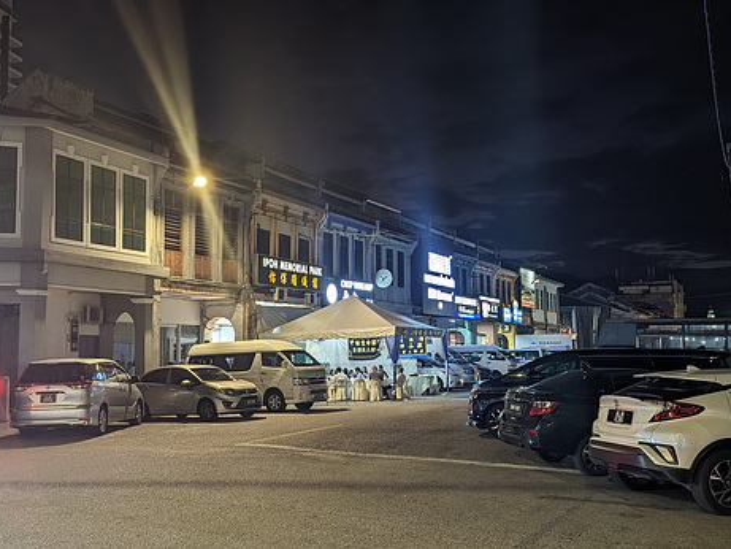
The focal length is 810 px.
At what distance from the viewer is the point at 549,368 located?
1666cm

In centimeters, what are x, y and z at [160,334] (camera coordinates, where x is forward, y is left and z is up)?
(2871, 729, -212)

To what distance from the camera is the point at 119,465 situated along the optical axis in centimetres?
1254

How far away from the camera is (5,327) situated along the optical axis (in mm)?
24290

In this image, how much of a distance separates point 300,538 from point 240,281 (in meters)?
23.6

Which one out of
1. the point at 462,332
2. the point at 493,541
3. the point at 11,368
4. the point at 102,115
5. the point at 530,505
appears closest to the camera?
the point at 493,541

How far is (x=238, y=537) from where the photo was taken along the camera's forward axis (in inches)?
299

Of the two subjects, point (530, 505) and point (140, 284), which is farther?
point (140, 284)

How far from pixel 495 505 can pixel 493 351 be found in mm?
34921

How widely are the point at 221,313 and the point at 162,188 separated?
214 inches

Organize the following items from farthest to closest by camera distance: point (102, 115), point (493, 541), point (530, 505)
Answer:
1. point (102, 115)
2. point (530, 505)
3. point (493, 541)

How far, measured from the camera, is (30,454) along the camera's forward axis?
14.3 metres

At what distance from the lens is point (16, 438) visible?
56.7 feet

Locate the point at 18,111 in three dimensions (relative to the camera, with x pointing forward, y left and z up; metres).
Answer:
(22.62, 9.77, 4.57)

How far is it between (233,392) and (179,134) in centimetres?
1573

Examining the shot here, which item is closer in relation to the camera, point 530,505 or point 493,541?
point 493,541

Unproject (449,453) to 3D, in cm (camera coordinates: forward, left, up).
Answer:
(1397, -145, -307)

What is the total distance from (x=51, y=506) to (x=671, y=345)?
2044cm

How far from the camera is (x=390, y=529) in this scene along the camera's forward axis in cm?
799

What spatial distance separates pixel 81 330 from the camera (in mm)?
25975

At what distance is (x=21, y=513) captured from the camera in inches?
342

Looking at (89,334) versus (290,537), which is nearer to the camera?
(290,537)

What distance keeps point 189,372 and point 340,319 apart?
7.84 m
